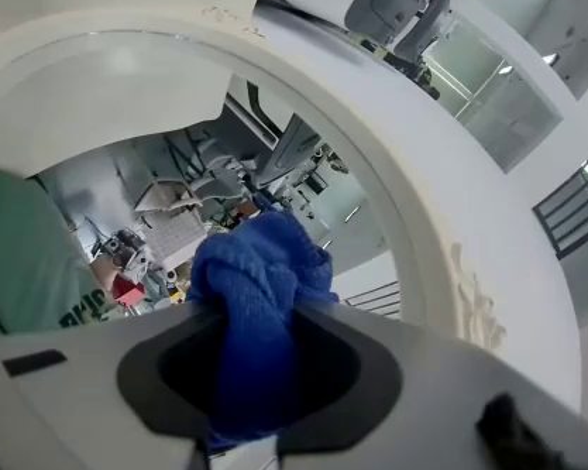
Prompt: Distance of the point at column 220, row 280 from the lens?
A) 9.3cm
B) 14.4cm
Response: A)

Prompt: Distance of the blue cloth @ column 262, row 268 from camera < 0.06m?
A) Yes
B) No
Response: B)

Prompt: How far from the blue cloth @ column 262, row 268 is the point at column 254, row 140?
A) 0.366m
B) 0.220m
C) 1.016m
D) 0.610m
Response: C)

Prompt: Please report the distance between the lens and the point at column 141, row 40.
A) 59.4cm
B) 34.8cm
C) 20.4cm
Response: C)

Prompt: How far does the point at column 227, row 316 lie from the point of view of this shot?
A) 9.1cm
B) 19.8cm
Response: A)

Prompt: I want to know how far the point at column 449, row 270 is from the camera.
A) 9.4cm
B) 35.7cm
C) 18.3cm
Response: C)

